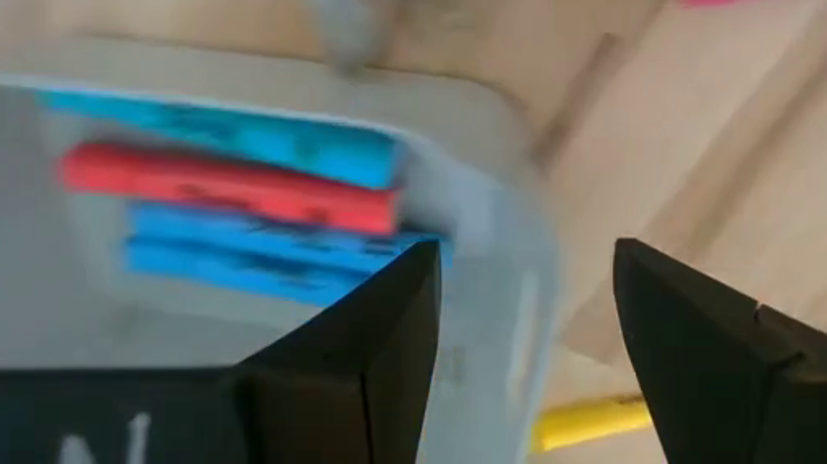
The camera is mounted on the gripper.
If the photo were flipped upside down, which of the blue Sharpie marker at x=357, y=252 or the red marker at x=107, y=169 would end up nearer the top edge?
Answer: The blue Sharpie marker.
If this photo were printed on thin paper and viewed through the back against a light, would the red marker at x=107, y=169 appear to the right or left of the blue Sharpie marker at x=357, y=252?
Answer: Right.
Which way would a fan aimed from the red marker at x=107, y=169 at the blue Sharpie marker at x=357, y=252 push the air, right or left as seen by the camera?
Answer: Right.
